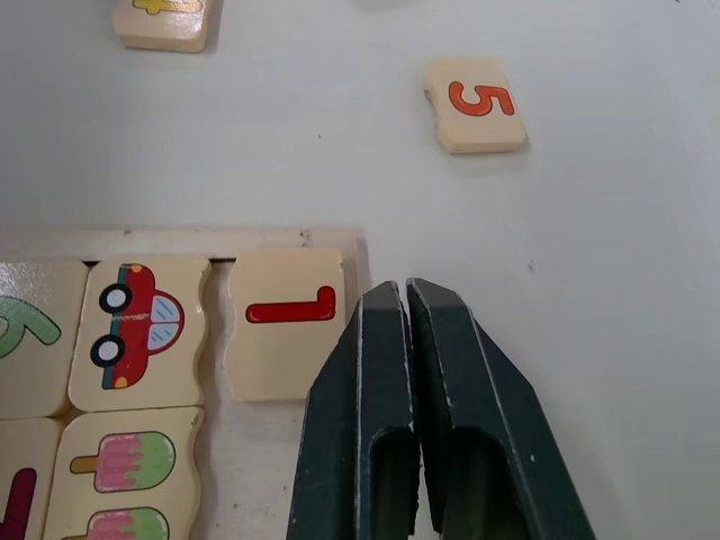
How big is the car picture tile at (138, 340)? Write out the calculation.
Physical size ≈ 3.5 cm
Endpoints: (135, 409), (143, 258)
Apparent size = √((143 - 135)² + (409 - 258)²) = 151 px
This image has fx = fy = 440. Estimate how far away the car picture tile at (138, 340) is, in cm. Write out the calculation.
Distance = focal length · physical size / apparent size = 440 · 3.5 / 151 = 10.2 cm
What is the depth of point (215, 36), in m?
0.14
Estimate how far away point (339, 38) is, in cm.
14.1
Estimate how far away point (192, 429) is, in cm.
9.2
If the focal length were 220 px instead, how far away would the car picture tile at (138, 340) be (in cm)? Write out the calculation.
Distance = focal length · physical size / apparent size = 220 · 3.5 / 151 = 5.1 cm
